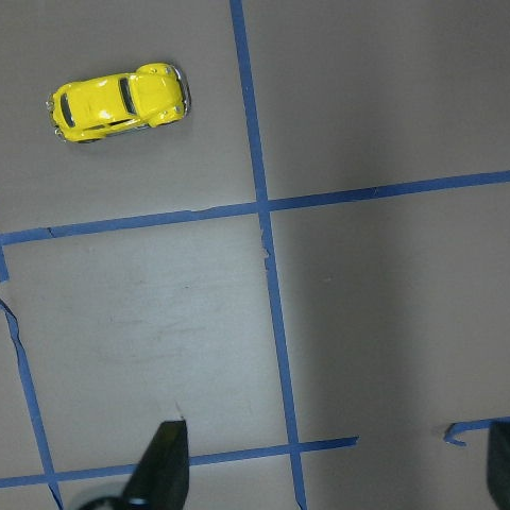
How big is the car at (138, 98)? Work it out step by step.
Actual size ~ 11.2 cm
Edge pixels: (51, 119), (187, 87)
Size in pixels = sqrt((187 - 51)**2 + (119 - 87)**2) = 140 px
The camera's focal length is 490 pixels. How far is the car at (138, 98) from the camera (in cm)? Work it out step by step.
Distance from the camera = focal length * actual size / size in pixels = 490 * 11.2 / 140 = 39.2 cm
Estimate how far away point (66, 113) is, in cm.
39.2
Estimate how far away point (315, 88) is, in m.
0.42
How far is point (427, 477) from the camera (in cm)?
49.5
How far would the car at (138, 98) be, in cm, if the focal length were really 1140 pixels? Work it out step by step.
Distance from the camera = focal length * actual size / size in pixels = 1140 * 11.2 / 140 = 91.2 cm
